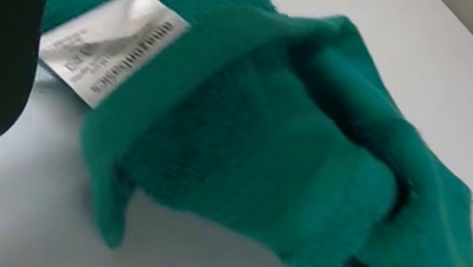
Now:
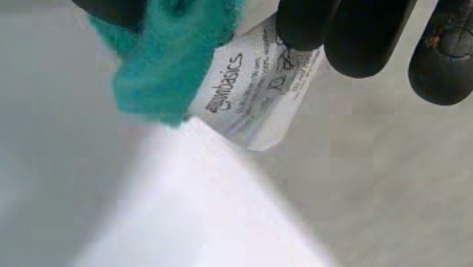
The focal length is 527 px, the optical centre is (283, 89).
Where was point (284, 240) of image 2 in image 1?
out of view
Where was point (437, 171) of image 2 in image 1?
out of view
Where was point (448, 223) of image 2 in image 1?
out of view
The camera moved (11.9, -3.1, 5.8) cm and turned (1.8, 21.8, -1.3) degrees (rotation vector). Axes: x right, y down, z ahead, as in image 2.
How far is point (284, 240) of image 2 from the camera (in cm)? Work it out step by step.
Same point in image 1: out of view, so can't triangulate
Estimated depth ≈ 62.0 cm
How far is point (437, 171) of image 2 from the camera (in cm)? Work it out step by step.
Same point in image 1: out of view, so can't triangulate
Estimated depth ≈ 60.5 cm
